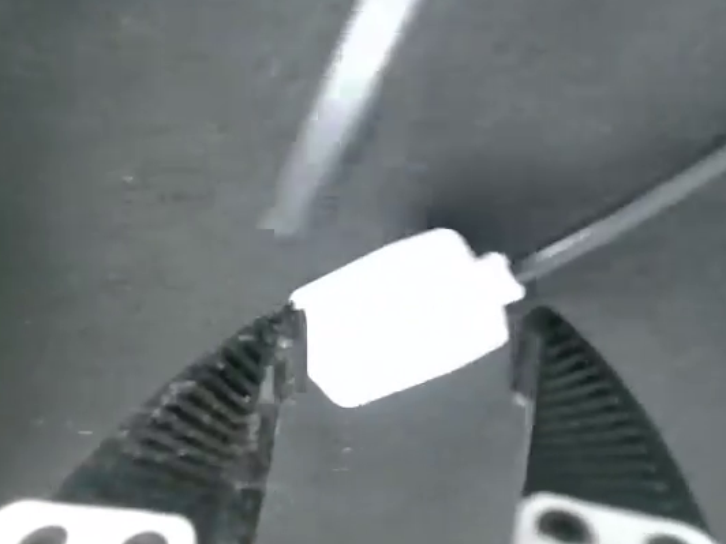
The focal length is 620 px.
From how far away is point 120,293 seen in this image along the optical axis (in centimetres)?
17.5

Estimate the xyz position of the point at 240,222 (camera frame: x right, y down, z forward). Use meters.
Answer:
(-0.032, -0.013, 0.159)

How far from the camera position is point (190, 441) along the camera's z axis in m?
0.094

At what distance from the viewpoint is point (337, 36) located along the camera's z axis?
13.1 centimetres

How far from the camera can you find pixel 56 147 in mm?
150

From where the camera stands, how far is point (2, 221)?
16.3 cm

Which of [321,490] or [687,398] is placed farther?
[321,490]

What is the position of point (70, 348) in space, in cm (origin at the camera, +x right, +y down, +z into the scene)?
(-8.8, 2.3, 18.8)

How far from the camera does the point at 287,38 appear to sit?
132 mm

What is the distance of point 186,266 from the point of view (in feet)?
0.553

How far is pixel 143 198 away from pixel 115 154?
0.013 metres

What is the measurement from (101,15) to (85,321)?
9.0 cm

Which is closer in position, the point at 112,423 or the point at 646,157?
the point at 646,157

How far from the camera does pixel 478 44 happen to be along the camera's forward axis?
0.428 feet

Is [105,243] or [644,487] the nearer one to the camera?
[644,487]

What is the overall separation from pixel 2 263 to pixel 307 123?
0.097 metres

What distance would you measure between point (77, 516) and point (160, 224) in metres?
0.096

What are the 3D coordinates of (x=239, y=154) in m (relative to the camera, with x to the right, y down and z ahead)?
(-0.030, -0.028, 0.148)

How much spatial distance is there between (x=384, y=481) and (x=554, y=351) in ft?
0.399

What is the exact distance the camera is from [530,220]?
15.4 cm

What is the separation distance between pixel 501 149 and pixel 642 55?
34 mm

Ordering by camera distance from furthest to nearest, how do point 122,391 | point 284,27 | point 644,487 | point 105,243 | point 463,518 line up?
point 463,518 > point 122,391 > point 105,243 > point 284,27 > point 644,487

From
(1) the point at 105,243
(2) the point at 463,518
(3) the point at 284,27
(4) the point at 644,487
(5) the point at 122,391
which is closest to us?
(4) the point at 644,487
